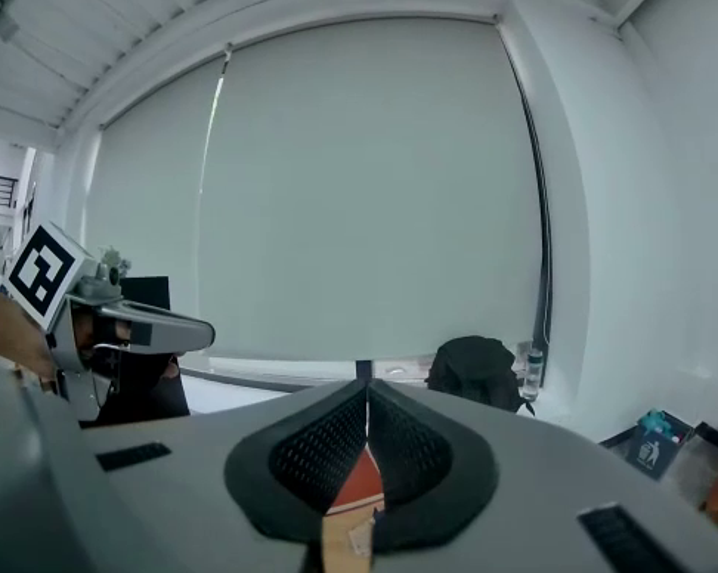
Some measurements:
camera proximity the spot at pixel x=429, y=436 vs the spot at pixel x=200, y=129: the spot at pixel x=429, y=436
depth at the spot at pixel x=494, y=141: 827 millimeters
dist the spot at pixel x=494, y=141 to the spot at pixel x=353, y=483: 1399 millimeters
